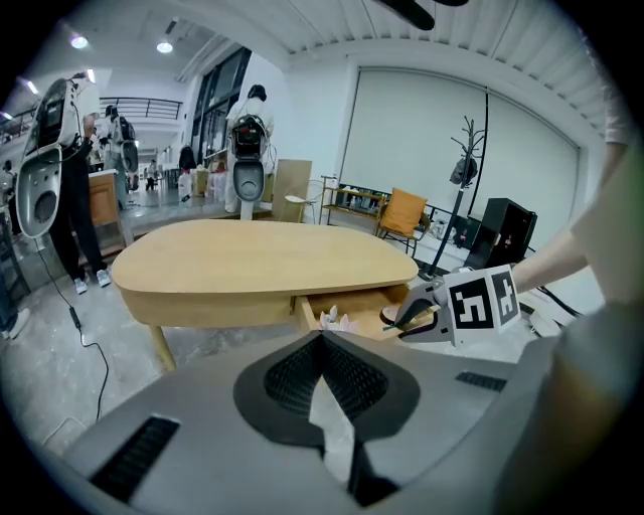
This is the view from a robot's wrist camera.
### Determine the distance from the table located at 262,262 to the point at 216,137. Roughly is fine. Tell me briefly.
Best guess: 511 cm.

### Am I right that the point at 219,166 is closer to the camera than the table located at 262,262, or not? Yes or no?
no

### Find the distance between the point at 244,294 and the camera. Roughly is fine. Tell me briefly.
Depth: 25 cm.

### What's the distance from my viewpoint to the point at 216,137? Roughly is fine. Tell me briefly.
It's roughly 307 cm from the lens.

